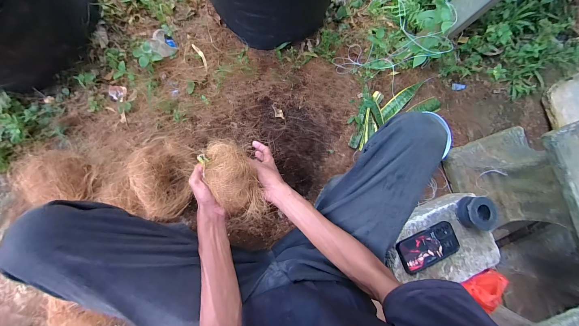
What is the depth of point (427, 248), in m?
0.613
